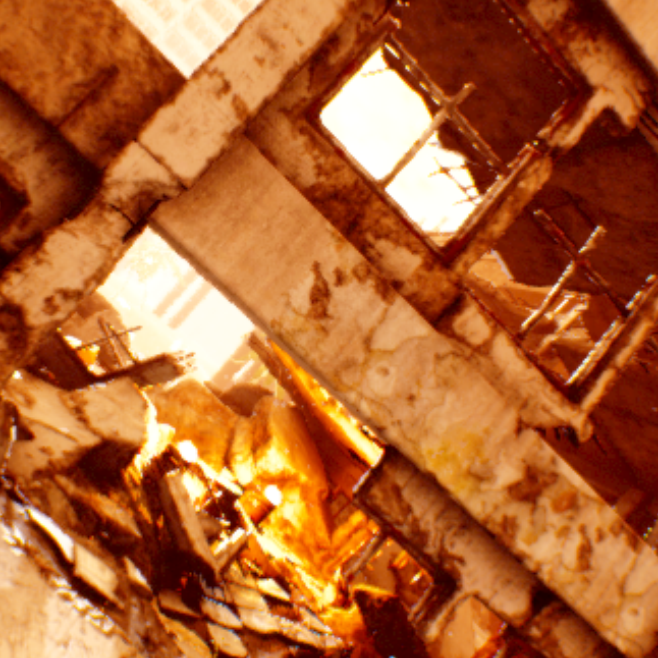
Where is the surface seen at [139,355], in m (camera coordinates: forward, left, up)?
(18.61, 5.55, -0.71)

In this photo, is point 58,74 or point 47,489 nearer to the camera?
point 58,74

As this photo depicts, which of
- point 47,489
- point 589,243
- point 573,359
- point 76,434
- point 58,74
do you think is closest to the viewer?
point 58,74

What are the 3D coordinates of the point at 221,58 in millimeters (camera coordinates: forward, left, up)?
(3240, 571, 1429)

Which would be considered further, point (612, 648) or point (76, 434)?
point (76, 434)

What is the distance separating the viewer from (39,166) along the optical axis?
3.14 m

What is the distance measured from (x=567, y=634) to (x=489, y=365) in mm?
2060

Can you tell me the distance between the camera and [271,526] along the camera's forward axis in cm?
1580

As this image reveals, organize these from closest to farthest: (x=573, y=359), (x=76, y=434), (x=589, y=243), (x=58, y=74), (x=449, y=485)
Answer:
(x=58, y=74) → (x=449, y=485) → (x=589, y=243) → (x=76, y=434) → (x=573, y=359)

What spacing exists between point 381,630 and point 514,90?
8353mm

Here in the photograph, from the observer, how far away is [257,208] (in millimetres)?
3533

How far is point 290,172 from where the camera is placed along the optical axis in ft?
12.1

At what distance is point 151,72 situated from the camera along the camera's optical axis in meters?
3.18

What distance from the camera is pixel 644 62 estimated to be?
4.42m

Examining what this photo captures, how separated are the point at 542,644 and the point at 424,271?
9.07 ft

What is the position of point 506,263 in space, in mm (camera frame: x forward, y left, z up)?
(9343, -2408, 960)

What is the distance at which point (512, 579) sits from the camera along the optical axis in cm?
476

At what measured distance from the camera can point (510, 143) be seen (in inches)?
252

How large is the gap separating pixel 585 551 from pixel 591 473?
374 inches

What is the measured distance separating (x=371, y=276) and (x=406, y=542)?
1.79m

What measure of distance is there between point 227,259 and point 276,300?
0.37 meters

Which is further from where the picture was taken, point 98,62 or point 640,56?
point 640,56

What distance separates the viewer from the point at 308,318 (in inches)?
148
